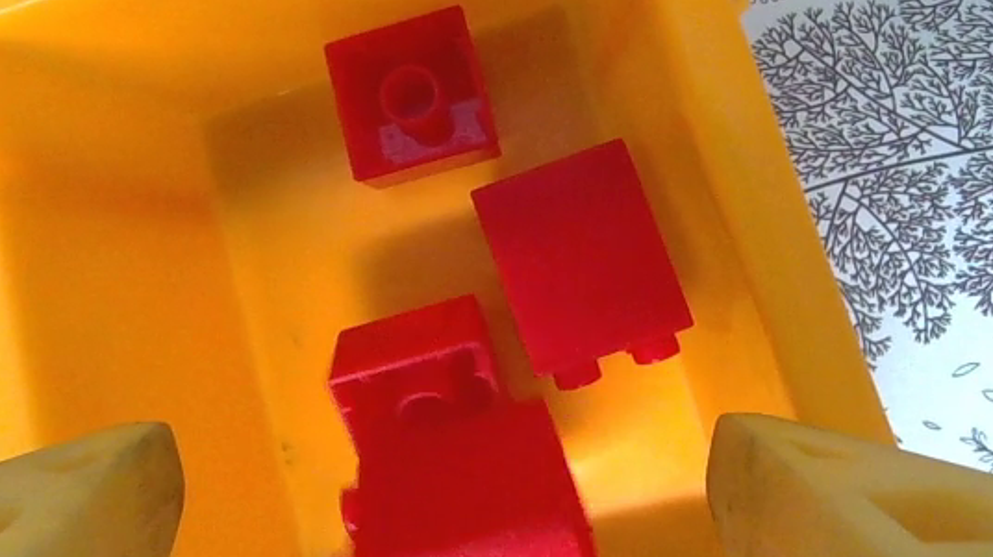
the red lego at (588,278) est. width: 3cm
